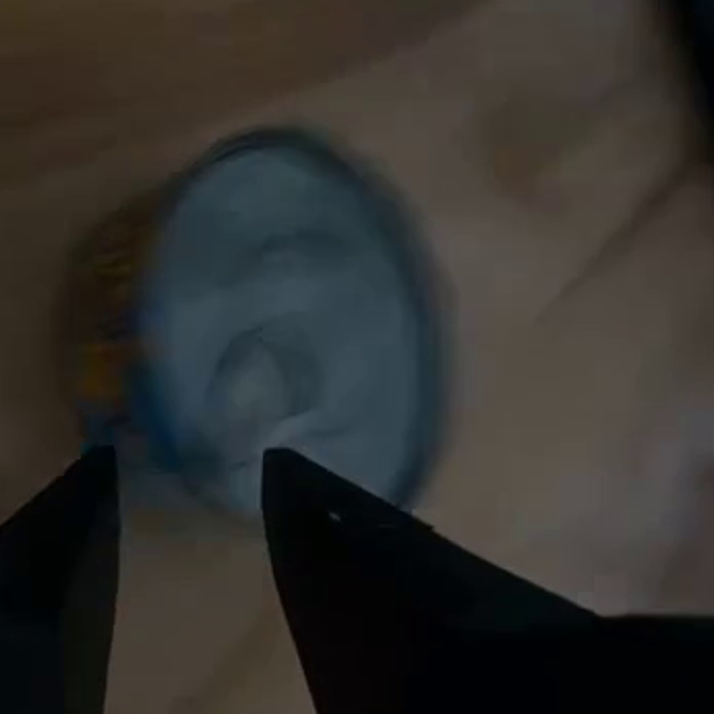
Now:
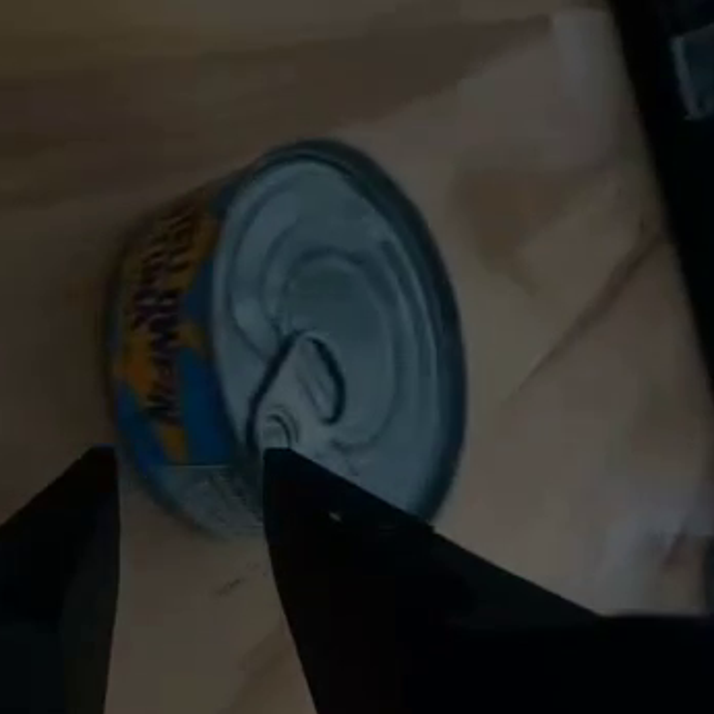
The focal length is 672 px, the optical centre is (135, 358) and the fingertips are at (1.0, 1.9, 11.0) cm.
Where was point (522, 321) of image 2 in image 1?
[545, 250]
